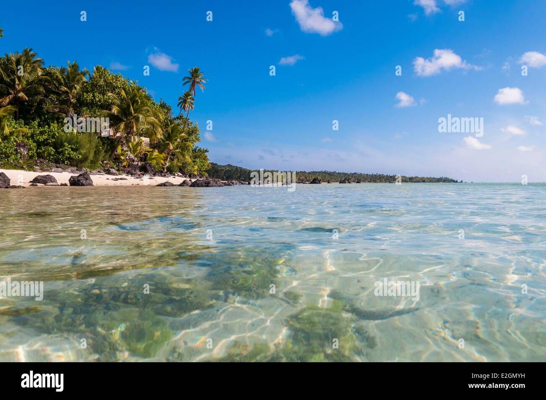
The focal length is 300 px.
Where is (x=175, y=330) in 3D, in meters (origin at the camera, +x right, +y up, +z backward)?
(-0.73, -0.97, -2.20)

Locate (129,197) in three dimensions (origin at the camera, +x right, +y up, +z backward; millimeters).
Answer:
(-6713, 118, -13844)

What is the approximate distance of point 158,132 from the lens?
32.9 m

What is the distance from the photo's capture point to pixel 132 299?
2.62 meters

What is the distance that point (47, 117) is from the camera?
28.5m

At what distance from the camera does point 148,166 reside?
34438mm

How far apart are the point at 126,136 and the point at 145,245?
103 ft

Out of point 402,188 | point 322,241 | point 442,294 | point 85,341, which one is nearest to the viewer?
point 85,341

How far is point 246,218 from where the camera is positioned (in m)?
7.63

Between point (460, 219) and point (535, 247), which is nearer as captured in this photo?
point (535, 247)

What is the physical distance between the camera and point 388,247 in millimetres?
4492

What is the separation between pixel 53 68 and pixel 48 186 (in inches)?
717

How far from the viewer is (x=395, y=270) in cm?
346

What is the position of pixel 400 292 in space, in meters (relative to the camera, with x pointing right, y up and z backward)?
(1.24, -0.89, -2.86)

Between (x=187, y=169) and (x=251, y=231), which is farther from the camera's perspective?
(x=187, y=169)

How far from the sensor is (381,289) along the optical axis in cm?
292

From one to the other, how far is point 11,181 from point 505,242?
26.1m

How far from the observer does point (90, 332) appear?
2115 millimetres

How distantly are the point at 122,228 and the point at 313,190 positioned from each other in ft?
82.5

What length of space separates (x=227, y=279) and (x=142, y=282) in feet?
2.79

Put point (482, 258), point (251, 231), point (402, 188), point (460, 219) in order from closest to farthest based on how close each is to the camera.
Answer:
point (482, 258)
point (251, 231)
point (460, 219)
point (402, 188)

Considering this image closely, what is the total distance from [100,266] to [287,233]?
10.3 ft

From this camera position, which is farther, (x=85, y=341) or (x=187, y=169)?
(x=187, y=169)
